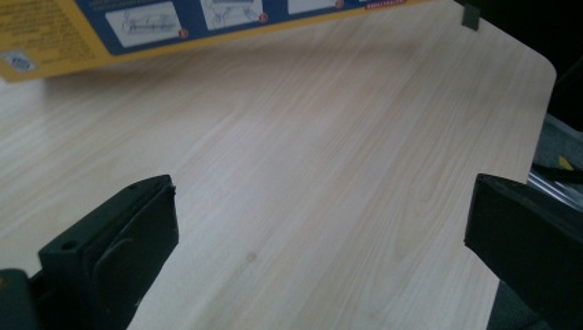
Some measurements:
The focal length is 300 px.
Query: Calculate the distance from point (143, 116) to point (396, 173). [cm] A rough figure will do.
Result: Looks like 19 cm.
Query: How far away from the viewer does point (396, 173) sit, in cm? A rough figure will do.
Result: About 23 cm from the camera.
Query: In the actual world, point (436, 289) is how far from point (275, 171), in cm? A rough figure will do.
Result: Somewhere around 14 cm.
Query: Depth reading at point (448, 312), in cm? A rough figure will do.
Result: Depth: 19 cm.
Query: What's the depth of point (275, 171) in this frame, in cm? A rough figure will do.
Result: 21 cm.
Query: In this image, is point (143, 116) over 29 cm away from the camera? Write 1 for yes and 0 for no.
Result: 0
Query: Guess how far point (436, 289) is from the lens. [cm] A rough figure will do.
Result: Somewhere near 20 cm.
